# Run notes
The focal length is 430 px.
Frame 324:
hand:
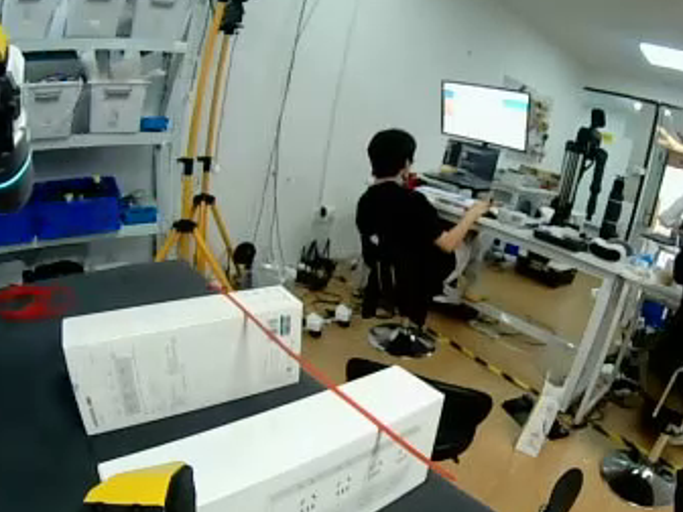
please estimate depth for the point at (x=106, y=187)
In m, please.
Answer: 1.92 m
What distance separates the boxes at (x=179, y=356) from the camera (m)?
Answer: 0.42 m
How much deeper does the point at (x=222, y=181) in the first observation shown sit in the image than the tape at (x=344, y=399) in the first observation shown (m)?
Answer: 2.26 m
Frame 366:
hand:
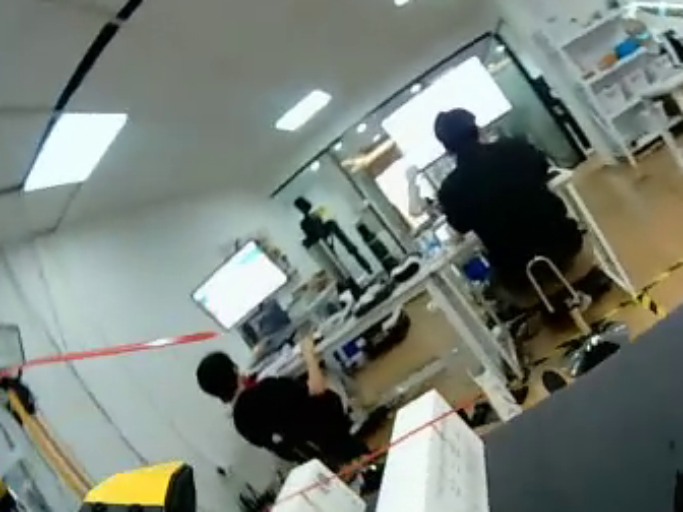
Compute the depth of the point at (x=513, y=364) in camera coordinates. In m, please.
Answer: 1.99 m
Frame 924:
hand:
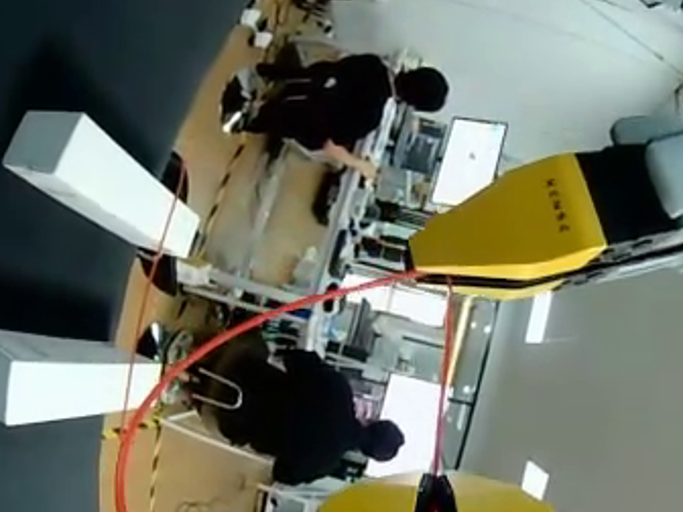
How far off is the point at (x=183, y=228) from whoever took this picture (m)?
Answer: 0.56 m
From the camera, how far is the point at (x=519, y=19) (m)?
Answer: 2.35 m
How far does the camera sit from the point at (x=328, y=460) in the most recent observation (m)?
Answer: 1.62 m
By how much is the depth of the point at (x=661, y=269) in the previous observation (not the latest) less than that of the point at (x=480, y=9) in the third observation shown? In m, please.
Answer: 0.62 m
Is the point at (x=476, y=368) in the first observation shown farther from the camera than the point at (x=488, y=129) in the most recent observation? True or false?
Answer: false
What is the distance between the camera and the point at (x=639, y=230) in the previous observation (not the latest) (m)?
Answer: 2.32 m
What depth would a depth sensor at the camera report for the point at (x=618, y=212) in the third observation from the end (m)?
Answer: 4.19 m
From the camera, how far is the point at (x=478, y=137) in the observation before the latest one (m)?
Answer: 1.62 m
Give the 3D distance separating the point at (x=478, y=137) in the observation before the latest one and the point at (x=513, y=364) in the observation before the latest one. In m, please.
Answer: 1.15 m
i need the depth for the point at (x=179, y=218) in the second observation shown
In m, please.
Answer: 4.39 m
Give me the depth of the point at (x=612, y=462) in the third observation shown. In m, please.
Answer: 2.04 m
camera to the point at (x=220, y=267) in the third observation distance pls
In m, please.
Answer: 2.56 m
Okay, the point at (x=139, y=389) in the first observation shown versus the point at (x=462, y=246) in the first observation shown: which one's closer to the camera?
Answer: the point at (x=139, y=389) in the first observation shown
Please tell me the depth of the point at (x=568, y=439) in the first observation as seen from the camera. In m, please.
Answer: 1.52 m
